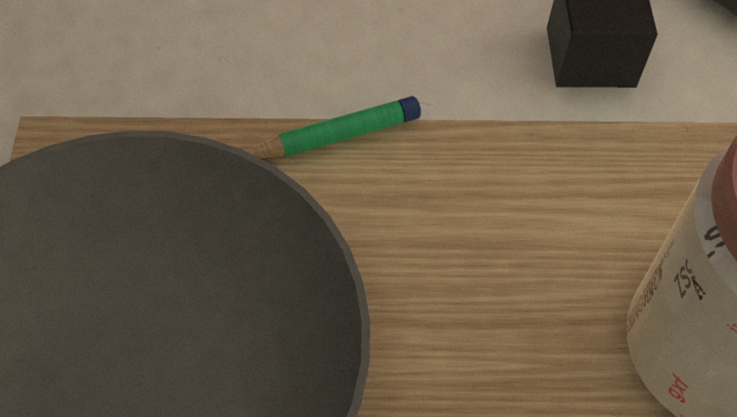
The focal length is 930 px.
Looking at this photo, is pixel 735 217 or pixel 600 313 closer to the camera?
pixel 735 217

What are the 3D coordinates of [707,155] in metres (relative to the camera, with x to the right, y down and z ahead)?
(0.153, -0.024, 0.420)

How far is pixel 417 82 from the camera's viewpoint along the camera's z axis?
1.447 feet

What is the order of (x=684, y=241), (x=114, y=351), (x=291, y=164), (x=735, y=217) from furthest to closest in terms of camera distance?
(x=291, y=164) > (x=114, y=351) > (x=684, y=241) > (x=735, y=217)

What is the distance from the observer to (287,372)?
0.350 metres

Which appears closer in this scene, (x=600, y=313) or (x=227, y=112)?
(x=600, y=313)

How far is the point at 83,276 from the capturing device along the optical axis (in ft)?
1.233

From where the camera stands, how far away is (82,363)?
0.357 m

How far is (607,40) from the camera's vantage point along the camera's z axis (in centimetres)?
41.3

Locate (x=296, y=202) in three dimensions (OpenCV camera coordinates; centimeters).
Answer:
(-2.8, -0.2, 35.9)

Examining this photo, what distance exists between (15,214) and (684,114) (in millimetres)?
298

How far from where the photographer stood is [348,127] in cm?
41.3

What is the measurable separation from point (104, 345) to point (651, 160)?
0.248 m

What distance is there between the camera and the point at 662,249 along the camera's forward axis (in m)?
0.330

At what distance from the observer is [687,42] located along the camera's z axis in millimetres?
458

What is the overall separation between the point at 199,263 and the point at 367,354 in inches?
3.67

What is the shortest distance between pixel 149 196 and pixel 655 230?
0.701ft

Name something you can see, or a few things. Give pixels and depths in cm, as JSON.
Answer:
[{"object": "pen", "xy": [339, 129], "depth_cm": 41.2}]
